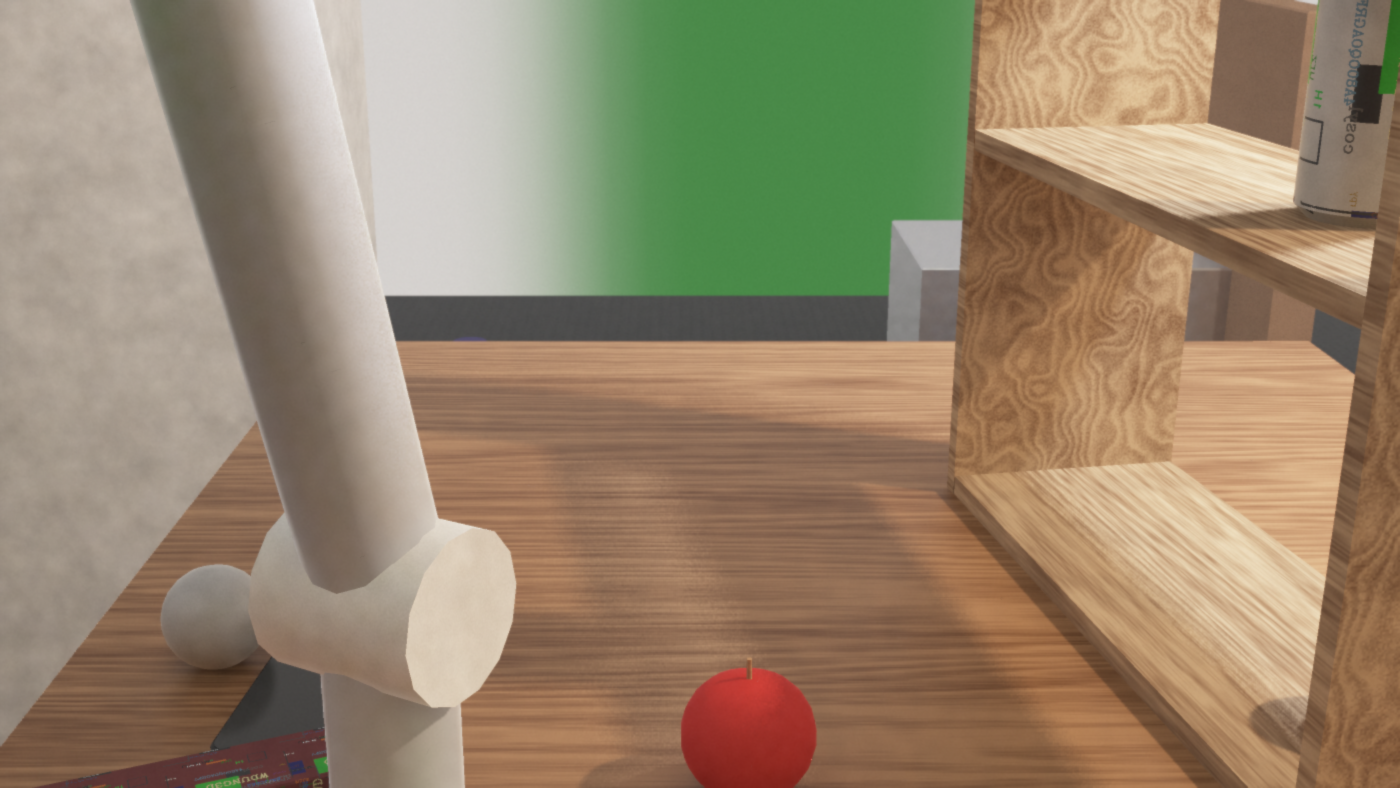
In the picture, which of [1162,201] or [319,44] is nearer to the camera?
[319,44]

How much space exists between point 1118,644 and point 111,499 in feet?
4.999

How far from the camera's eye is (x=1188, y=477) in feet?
3.567

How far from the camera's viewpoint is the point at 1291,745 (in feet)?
2.460

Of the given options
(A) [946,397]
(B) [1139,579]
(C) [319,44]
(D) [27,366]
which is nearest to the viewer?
(C) [319,44]

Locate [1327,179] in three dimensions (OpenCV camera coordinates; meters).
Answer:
(0.295, -0.101, 0.724)

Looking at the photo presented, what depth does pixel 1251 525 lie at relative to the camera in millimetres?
1006

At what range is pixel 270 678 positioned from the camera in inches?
32.28

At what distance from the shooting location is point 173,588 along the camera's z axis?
831 mm

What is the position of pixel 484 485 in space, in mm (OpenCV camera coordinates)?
(-154, 66, 1105)

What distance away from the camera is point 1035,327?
1064mm

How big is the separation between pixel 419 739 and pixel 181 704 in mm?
285

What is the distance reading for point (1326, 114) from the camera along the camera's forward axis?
71.9 cm

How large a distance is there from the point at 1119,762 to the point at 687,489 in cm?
41.8

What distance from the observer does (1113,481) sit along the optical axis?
1.080m

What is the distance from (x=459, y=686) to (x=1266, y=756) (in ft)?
1.322

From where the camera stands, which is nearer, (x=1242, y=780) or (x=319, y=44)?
(x=319, y=44)

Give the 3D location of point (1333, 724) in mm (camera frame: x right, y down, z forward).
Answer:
(267, 139, 650)

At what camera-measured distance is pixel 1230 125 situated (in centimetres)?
340.3

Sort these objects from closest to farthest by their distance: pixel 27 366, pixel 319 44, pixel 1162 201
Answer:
pixel 319 44 < pixel 1162 201 < pixel 27 366

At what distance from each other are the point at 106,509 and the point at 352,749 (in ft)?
5.133

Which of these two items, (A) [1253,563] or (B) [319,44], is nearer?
(B) [319,44]

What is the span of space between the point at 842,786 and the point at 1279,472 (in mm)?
549
